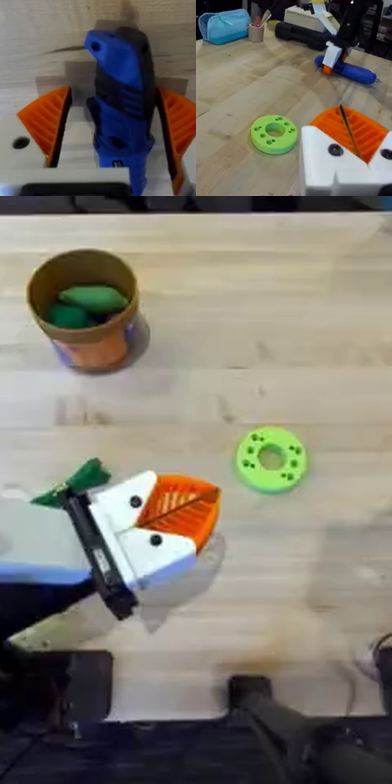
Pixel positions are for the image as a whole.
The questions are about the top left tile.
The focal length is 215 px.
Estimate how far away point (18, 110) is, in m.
0.195
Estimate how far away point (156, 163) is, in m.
0.243
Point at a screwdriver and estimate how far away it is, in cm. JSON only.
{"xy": [119, 102], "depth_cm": 14.0}
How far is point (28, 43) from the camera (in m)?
0.156
